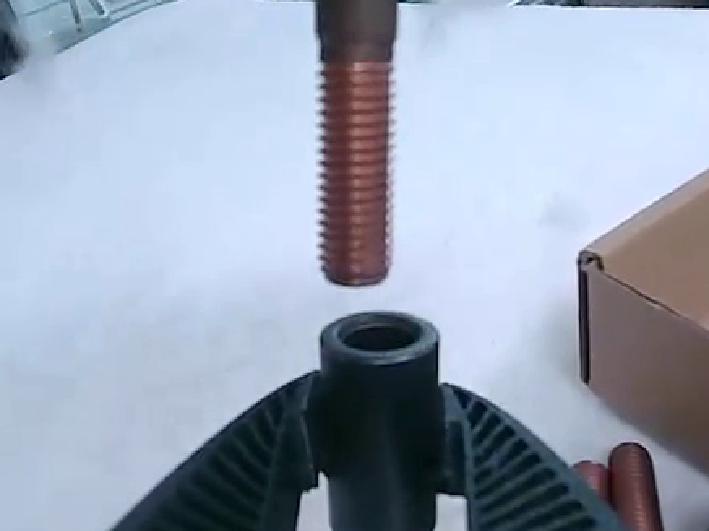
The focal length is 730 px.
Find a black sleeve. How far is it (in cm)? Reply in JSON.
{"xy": [377, 427], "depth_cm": 12.0}
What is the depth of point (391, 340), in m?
0.132
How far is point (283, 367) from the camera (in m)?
0.242
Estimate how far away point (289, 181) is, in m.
0.359
